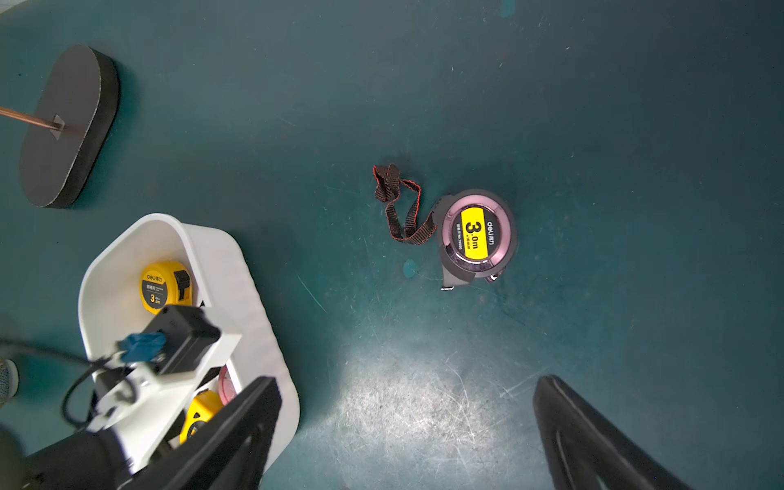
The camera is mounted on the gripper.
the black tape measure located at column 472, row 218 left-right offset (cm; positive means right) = +5
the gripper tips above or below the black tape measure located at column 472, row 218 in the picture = below
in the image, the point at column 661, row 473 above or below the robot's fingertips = below
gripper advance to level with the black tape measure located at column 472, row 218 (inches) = 5
